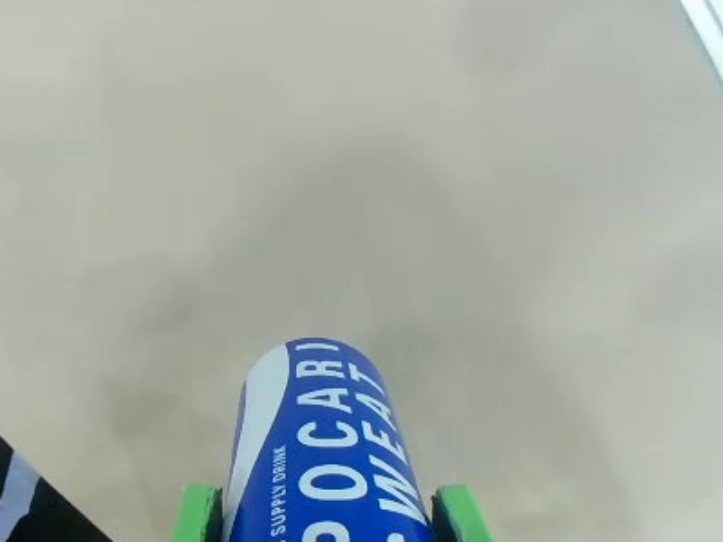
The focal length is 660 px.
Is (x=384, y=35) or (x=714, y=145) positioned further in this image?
(x=714, y=145)

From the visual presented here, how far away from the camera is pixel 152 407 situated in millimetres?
460

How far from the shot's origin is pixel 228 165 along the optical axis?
41.0cm

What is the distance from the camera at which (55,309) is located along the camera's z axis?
1.413ft

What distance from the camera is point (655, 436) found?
504 millimetres

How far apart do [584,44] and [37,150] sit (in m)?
0.37

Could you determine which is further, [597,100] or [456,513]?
[597,100]

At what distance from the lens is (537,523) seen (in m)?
0.52

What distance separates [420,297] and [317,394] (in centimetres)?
28.5

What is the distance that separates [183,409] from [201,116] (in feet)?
0.70

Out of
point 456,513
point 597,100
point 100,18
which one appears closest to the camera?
point 456,513

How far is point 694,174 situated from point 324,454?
15.88 inches

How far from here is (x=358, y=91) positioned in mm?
401

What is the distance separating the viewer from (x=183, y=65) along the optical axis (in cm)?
38.7

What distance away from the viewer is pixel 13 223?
16.06 inches

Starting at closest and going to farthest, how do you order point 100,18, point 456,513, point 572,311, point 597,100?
1. point 456,513
2. point 100,18
3. point 597,100
4. point 572,311

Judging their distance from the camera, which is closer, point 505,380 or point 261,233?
point 261,233

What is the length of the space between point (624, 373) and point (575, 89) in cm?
21.9

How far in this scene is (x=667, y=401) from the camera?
1.622 feet

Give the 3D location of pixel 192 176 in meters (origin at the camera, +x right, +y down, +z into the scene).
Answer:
(-0.107, -0.062, 0.409)

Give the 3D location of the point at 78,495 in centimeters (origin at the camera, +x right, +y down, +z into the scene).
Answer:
(-23.2, 18.3, 48.2)

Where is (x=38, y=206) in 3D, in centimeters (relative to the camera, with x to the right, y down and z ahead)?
(-21.6, -4.8, 40.6)

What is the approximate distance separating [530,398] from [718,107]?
0.26m
